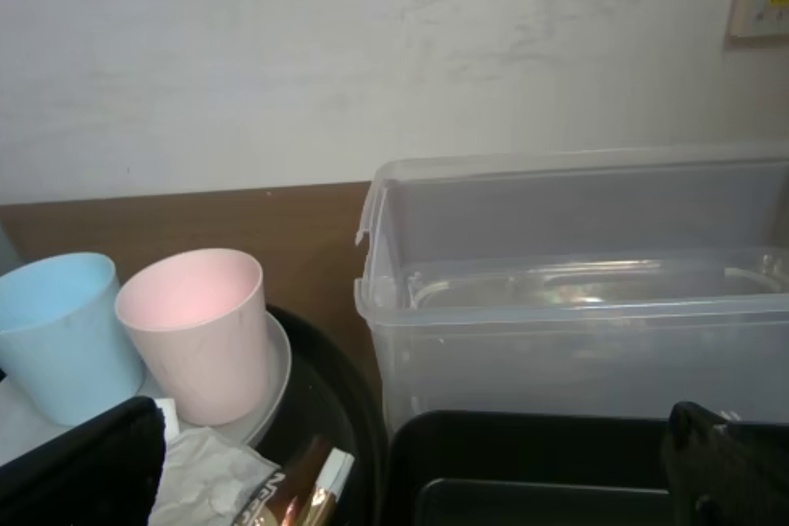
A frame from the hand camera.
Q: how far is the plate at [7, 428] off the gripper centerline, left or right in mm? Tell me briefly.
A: About 242 millimeters to the left.
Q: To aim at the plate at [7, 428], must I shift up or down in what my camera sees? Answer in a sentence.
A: That's a move down.
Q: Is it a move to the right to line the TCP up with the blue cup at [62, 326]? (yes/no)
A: no
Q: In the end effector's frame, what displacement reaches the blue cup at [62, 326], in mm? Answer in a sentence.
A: You'd move 182 millimeters to the left, 84 millimeters down and 152 millimeters forward.
